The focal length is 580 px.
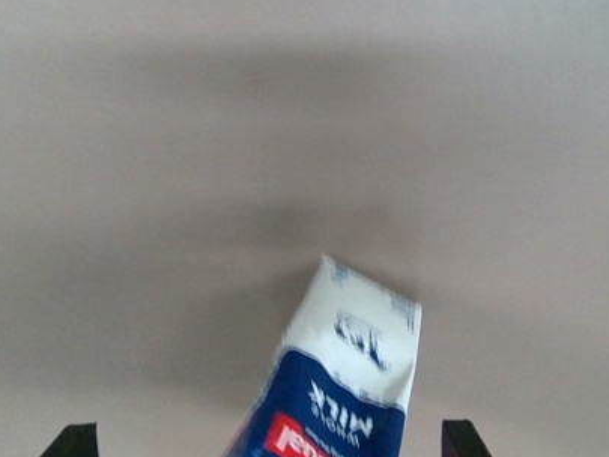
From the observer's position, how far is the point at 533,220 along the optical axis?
367mm

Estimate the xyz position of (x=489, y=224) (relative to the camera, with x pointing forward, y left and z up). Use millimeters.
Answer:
(373, -119, 2)

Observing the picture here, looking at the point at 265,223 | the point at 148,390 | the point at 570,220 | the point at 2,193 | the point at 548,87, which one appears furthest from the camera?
the point at 148,390

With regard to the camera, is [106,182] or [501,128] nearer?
[501,128]

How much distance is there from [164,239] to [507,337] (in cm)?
24.9

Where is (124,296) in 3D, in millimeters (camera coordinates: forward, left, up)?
(439, 136, -51)

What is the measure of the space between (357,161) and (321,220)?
0.155 feet

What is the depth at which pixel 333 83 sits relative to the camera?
360 mm

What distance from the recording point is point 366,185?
0.379m

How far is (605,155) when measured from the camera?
13.63 inches

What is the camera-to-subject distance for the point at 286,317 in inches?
16.53

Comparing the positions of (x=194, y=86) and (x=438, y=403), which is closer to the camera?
(x=194, y=86)

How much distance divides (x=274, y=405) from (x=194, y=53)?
0.223 metres

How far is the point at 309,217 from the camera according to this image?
39.3 cm

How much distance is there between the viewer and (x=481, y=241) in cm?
37.7

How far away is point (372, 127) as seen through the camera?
0.365 meters

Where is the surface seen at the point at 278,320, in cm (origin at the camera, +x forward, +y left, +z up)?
(42.2, 1.8, -6.7)

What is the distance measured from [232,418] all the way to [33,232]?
208 millimetres

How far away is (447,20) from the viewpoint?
336mm

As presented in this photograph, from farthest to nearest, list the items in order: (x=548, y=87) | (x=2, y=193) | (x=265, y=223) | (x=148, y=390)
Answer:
1. (x=148, y=390)
2. (x=2, y=193)
3. (x=265, y=223)
4. (x=548, y=87)

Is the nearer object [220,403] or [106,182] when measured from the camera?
[106,182]

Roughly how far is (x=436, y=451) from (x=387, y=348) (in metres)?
0.141

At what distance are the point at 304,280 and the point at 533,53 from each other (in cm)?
20.6
